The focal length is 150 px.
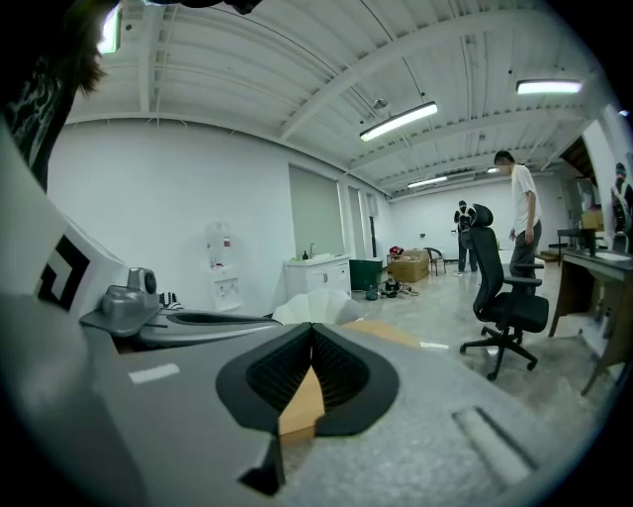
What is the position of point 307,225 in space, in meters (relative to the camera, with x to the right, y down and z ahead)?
(-0.106, -0.431, 2.587)

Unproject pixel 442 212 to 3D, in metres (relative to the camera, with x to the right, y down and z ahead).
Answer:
(3.920, -1.134, 3.621)

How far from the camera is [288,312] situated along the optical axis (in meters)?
1.41

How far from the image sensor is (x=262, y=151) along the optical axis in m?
1.96

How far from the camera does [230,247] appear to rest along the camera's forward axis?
57.36 inches

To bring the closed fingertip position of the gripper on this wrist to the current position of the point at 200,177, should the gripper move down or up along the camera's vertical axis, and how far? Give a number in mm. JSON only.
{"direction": "up", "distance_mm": 899}

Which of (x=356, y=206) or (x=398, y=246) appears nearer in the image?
(x=356, y=206)

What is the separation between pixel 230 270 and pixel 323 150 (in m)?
2.68

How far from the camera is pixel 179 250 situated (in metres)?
1.26

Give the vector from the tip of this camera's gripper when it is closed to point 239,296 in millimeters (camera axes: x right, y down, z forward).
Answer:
(-739, 423, 1290)

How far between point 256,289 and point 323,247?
1498 mm

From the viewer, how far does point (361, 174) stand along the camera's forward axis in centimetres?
356.6

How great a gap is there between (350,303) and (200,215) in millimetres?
1849

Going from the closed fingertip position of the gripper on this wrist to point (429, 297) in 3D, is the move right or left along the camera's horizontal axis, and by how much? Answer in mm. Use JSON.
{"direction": "right", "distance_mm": 1836}

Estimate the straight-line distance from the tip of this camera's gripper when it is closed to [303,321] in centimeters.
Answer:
144.6

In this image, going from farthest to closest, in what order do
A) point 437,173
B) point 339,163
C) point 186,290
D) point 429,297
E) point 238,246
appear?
point 437,173 > point 339,163 > point 429,297 > point 238,246 > point 186,290

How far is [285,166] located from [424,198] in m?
4.33

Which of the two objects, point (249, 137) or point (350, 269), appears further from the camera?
point (350, 269)

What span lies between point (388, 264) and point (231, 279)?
3.77 m

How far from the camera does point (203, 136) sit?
138.3 centimetres

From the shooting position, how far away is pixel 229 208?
5.426 feet

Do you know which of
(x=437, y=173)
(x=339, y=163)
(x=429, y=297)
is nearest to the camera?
(x=429, y=297)

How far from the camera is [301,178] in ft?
8.43

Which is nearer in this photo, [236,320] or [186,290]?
[236,320]

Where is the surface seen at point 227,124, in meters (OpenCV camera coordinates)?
(-1.079, -1.593, 1.405)

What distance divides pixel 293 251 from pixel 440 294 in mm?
2479

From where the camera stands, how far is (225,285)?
1.30 m
